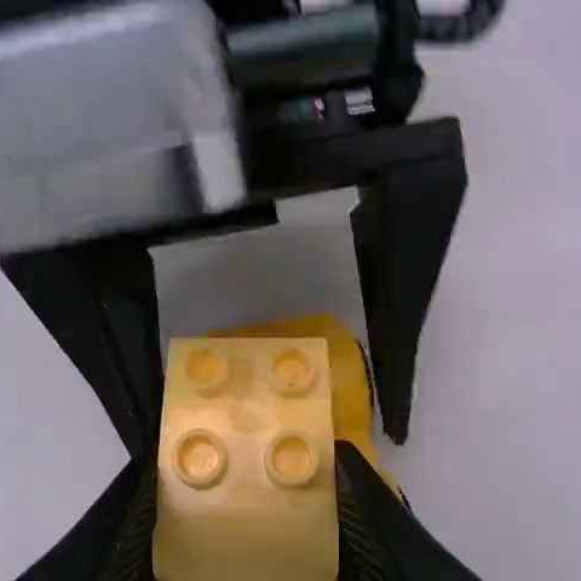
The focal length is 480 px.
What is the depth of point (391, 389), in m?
0.13
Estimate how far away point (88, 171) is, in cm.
6.2
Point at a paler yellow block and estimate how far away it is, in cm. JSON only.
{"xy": [245, 511], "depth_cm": 8.3}
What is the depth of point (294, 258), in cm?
20.2
